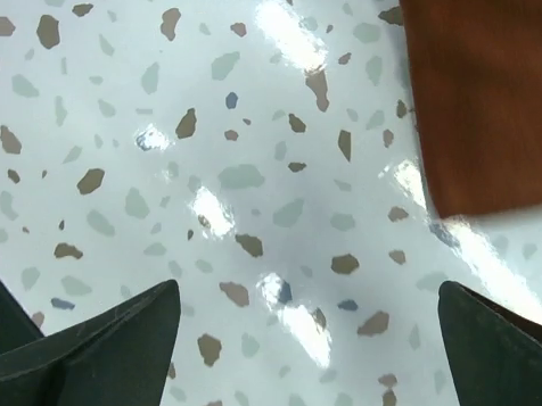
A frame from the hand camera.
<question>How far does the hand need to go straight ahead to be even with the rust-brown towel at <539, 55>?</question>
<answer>~149 mm.</answer>
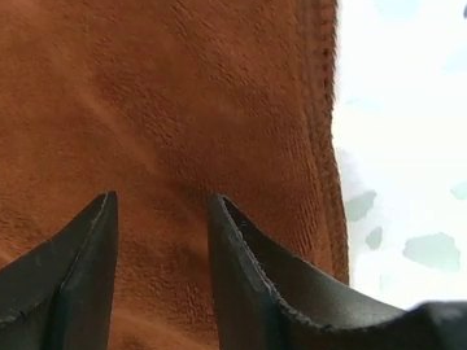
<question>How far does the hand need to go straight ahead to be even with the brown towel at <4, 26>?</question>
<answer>~53 mm.</answer>
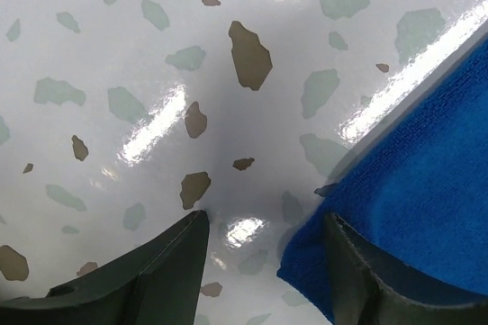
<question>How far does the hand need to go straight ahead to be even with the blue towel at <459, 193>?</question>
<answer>~7 mm.</answer>
